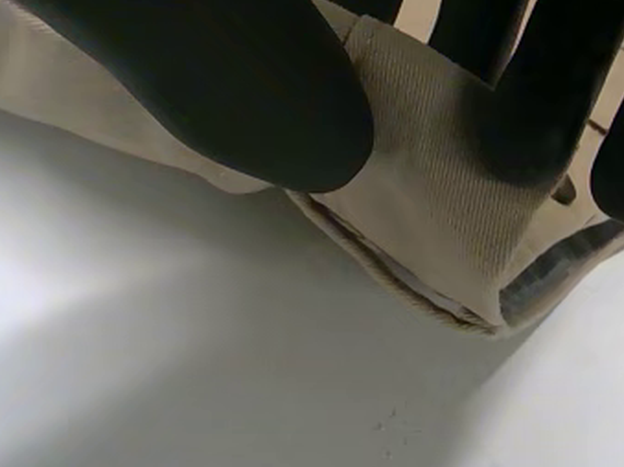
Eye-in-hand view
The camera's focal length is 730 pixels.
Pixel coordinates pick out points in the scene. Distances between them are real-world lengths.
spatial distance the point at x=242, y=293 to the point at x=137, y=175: 1.8 inches
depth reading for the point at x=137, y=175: 8.2 inches
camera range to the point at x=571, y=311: 9.7 inches
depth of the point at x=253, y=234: 8.2 inches
